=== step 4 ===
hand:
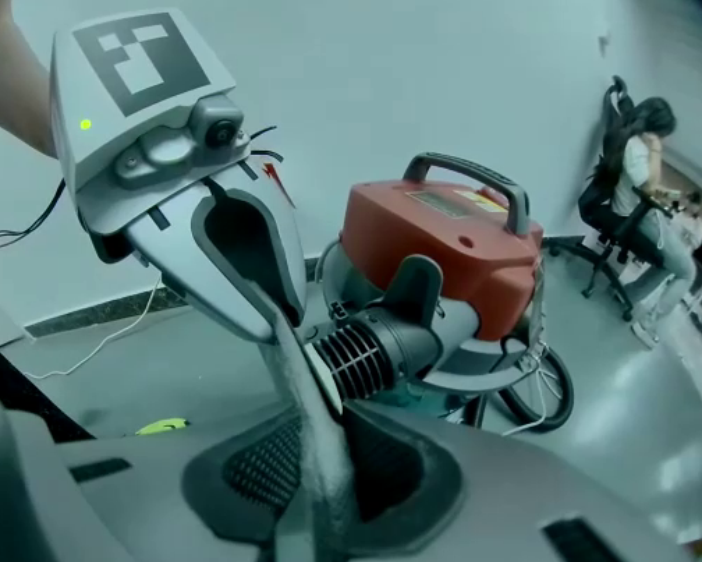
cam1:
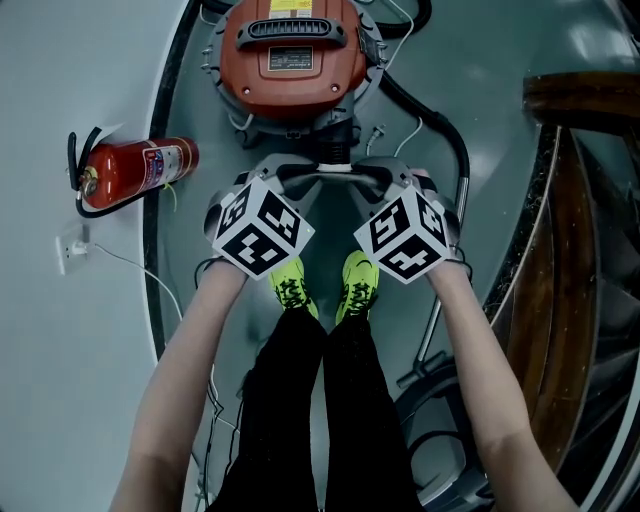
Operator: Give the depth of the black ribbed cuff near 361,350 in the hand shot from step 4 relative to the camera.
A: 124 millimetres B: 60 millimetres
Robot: A
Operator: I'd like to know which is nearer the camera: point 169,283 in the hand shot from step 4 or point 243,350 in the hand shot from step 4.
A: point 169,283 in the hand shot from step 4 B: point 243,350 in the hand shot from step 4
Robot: A
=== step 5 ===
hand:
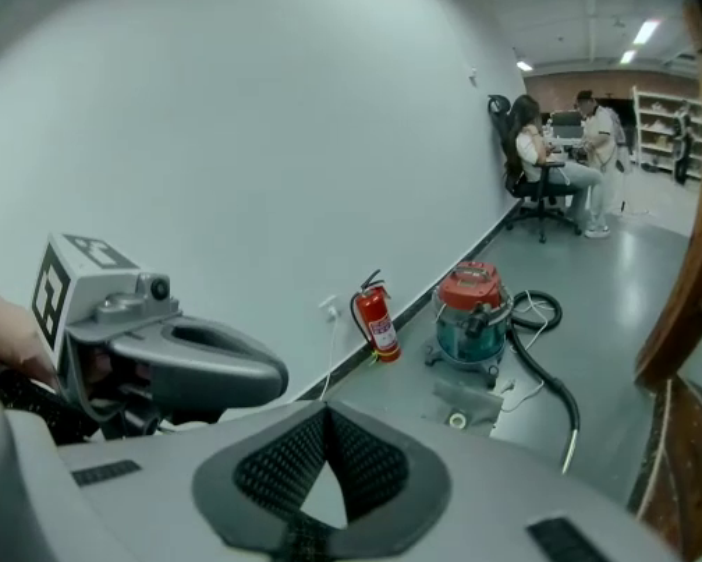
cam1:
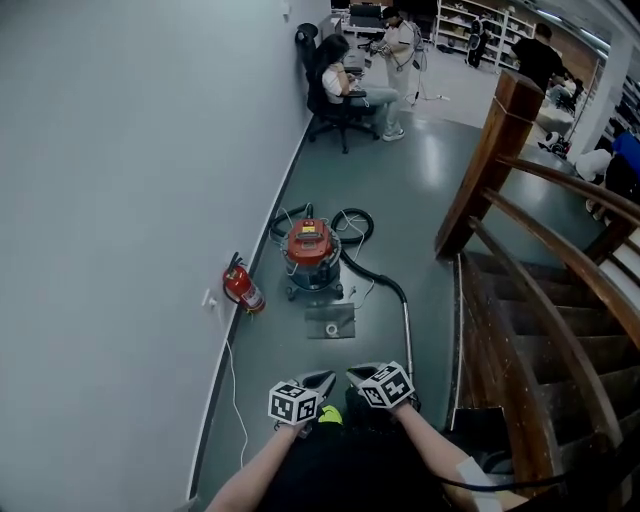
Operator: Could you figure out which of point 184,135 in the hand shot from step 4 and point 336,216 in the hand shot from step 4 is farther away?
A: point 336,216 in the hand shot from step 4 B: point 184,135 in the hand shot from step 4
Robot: A
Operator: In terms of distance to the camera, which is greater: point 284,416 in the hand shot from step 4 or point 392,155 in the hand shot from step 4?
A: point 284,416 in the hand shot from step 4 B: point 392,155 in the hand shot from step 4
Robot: B
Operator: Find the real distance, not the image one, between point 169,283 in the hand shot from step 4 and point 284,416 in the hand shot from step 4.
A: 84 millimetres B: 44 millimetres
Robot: A
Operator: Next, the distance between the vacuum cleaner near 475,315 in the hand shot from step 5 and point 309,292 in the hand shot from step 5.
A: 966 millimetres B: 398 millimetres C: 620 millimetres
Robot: C
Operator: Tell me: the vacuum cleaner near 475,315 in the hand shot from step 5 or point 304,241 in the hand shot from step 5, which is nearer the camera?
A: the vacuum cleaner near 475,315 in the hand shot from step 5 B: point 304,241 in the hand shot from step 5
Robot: A
